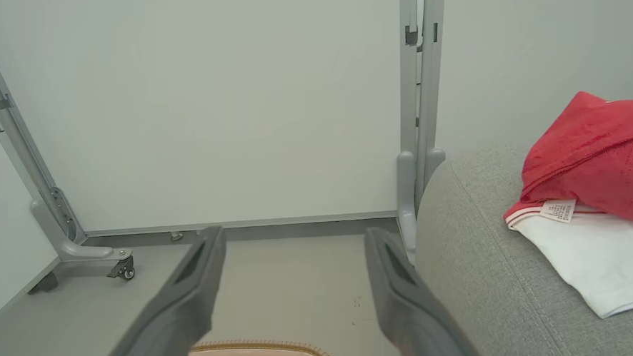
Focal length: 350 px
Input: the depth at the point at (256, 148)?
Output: 0.861 meters.
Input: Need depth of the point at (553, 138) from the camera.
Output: 0.358 meters.
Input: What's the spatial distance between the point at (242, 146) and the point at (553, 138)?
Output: 0.649 meters.
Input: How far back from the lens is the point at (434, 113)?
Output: 0.810 meters.
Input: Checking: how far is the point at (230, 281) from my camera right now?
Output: 0.843 meters.
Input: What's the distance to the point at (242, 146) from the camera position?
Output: 0.861 meters.
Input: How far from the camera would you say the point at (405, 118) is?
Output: 0.819 meters.
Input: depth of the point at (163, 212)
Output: 0.955 meters.
